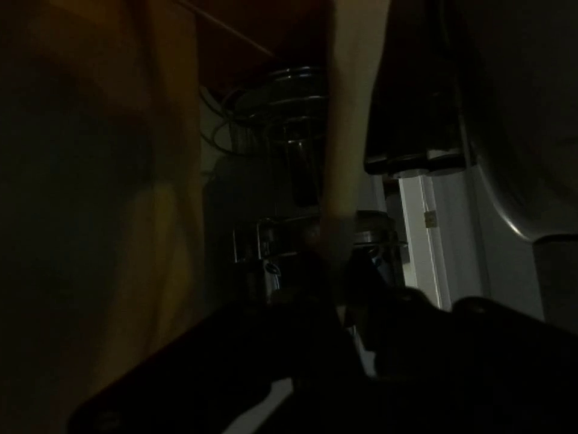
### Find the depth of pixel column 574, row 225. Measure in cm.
23.7 cm from the camera.

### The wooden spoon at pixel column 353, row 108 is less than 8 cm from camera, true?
no

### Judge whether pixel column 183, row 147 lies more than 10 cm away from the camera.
yes

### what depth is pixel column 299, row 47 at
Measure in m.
Roughly 0.367 m from the viewpoint.

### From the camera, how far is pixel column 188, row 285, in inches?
Approximately 10.2 in.

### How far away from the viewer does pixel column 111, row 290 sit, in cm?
The depth is 21.9 cm.

